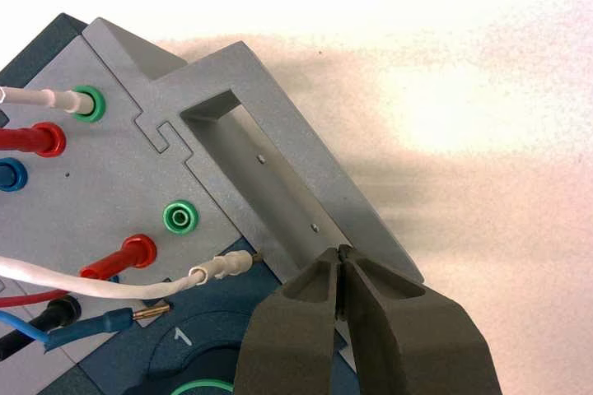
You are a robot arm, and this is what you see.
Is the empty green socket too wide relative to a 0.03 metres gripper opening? No
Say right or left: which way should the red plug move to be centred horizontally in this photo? Right
